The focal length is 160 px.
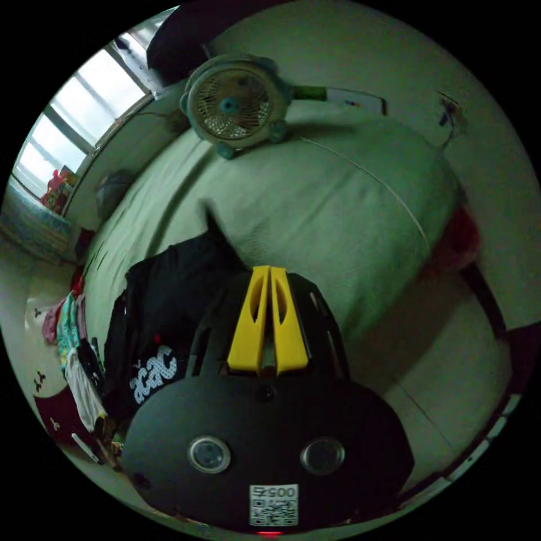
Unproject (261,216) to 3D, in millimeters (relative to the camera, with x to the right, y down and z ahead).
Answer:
(-26, -131, 336)

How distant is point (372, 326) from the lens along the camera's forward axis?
0.866 ft

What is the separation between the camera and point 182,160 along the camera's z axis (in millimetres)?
613

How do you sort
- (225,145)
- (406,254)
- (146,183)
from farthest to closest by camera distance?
1. (146,183)
2. (225,145)
3. (406,254)

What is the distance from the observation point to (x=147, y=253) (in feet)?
1.327

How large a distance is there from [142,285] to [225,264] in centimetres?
31.0

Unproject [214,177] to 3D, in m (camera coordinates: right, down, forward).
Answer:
(-0.190, -0.315, 0.434)

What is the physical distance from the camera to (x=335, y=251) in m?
0.275

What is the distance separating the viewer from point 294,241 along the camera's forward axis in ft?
0.996

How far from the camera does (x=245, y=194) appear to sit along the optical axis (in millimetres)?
367

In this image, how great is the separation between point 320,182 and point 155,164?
1295 millimetres

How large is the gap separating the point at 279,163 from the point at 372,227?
0.956 ft

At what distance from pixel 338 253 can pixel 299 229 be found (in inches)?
3.57

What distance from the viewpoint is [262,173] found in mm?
373

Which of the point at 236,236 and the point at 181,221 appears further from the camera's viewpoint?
the point at 181,221

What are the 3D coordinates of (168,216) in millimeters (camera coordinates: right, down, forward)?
(-339, -189, 429)

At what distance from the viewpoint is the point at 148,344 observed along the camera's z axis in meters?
0.336

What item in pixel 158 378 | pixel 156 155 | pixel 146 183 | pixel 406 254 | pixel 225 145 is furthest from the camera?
pixel 156 155

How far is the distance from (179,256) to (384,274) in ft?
1.504

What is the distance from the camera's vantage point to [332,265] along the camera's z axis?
10.69 inches

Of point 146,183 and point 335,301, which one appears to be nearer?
point 335,301

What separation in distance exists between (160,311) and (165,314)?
0.024 metres

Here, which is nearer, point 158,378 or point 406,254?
point 406,254
